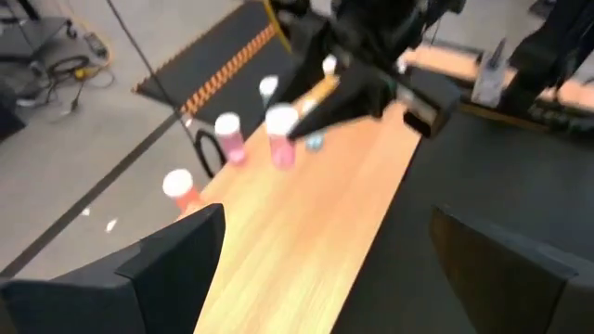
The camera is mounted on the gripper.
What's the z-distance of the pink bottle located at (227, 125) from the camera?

About 0.327 m

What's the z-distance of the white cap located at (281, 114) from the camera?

About 0.231 m

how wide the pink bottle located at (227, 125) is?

About 0.026 m

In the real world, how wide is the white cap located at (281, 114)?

About 0.025 m

